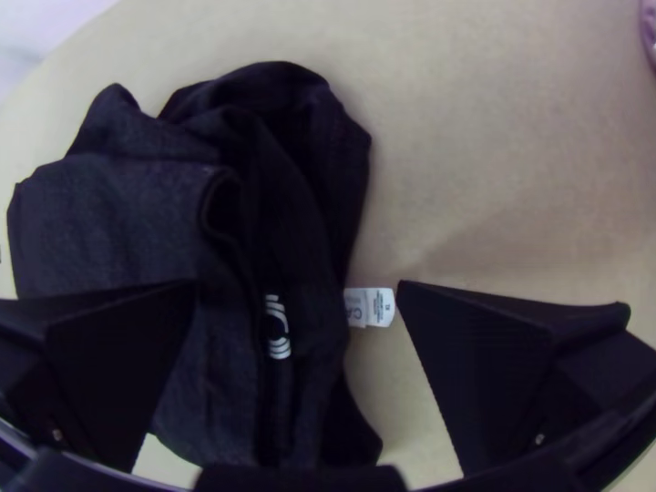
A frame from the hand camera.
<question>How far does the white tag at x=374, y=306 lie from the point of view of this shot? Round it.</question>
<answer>14 cm</answer>
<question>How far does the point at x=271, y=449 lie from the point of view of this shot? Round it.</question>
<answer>11 cm</answer>
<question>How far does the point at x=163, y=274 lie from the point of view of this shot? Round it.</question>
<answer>9 cm</answer>
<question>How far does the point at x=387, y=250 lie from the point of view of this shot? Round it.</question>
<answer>13 cm</answer>
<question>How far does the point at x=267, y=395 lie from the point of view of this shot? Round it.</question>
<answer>11 cm</answer>
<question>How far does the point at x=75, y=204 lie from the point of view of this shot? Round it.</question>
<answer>9 cm</answer>
